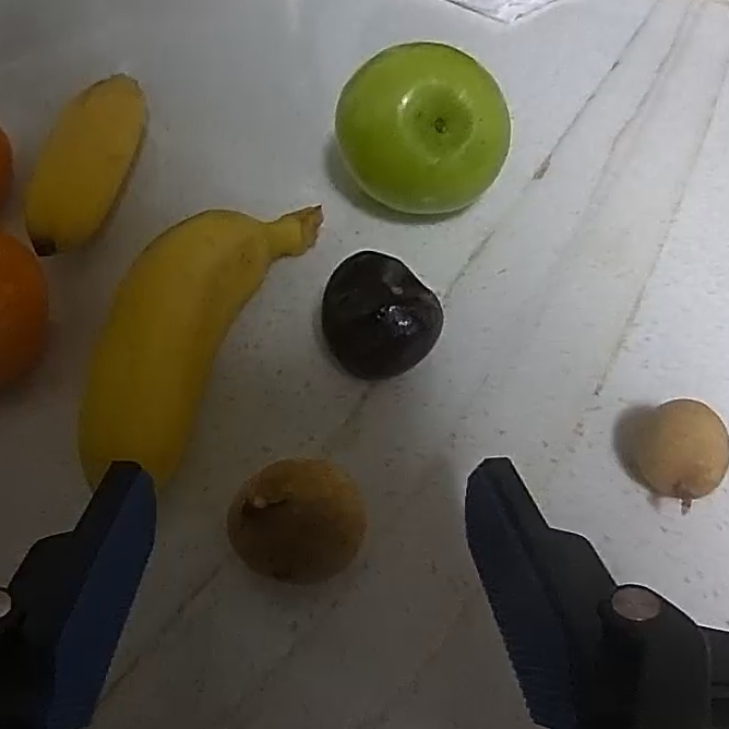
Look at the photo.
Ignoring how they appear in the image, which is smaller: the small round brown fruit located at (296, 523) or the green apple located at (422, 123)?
The small round brown fruit
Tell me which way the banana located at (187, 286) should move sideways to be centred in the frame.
Right
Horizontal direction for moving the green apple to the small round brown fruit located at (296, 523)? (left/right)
Left
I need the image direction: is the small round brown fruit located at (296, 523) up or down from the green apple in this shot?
Down
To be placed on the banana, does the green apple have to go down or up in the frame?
Down
